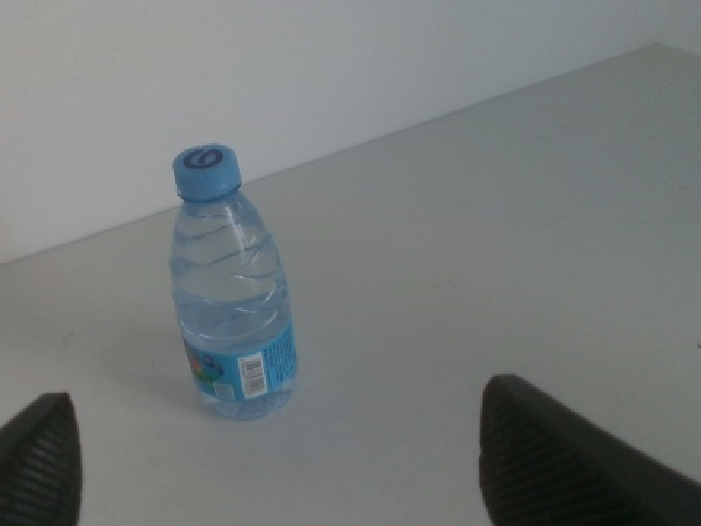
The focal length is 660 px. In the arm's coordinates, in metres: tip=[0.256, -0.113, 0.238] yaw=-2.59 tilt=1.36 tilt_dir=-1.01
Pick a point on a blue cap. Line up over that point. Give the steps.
Blue cap: at (208, 176)
Spot straight below the gripper: below the picture
Offset right in the picture ≈ -0.034 m
Offset up in the picture ≈ 0.205 m
Picture right, in the arm's axes = (cos(yaw), sin(yaw)) = (cos(-2.59), sin(-2.59)) = (-0.852, -0.524)
Picture up, in the arm's axes = (-sin(yaw), cos(yaw)) = (0.524, -0.852)
Move = offset right × picture right + offset up × picture up = -0.034 × (-0.852, -0.524) + 0.205 × (0.524, -0.852) = (0.136, -0.157) m
Target = tip + move = (0.256, -0.113) + (0.136, -0.157) = (0.392, -0.270) m
Length of the move = √(0.136² + (-0.157)²) = 0.208 m
Lined up before the move (within 0.02 m)? 0.208 ≥ 0.02, so no
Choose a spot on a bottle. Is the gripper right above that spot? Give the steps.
Bottle: at (227, 272)
Spot straight below the gripper: below the picture
Offset right in the picture ≈ -0.031 m
Offset up in the picture ≈ 0.196 m
Picture right, in the arm's axes = (cos(yaw), sin(yaw)) = (cos(-2.59), sin(-2.59)) = (-0.852, -0.524)
Picture up, in the arm's axes = (-sin(yaw), cos(yaw)) = (0.524, -0.852)
Move = offset right × picture right + offset up × picture up = -0.031 × (-0.852, -0.524) + 0.196 × (0.524, -0.852) = (0.129, -0.151) m
Target = tip + move = (0.256, -0.113) + (0.129, -0.151) = (0.385, -0.264) m
Length of the move = √(0.129² + (-0.151)²) = 0.199 m
Lined up (within 0.02 m)? 0.199 ≥ 0.02, so no
